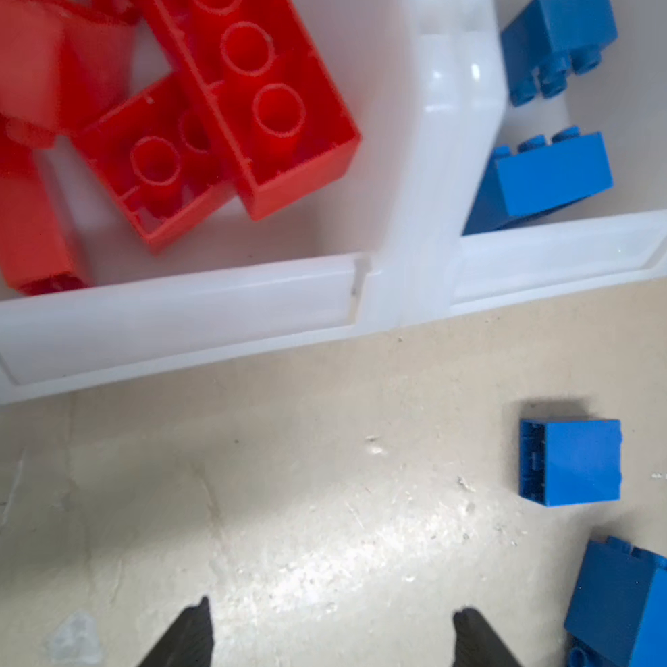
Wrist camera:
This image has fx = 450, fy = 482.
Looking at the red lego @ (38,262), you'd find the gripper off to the right in this shot.
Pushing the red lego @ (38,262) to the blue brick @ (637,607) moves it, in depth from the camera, farther
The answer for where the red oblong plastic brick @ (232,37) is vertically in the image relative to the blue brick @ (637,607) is up.
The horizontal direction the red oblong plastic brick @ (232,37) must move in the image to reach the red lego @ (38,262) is left.
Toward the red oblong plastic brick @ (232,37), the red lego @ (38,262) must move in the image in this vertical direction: up.
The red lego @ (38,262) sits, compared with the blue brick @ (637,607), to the left in the photo.
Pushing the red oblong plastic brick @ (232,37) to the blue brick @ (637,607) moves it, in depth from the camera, farther
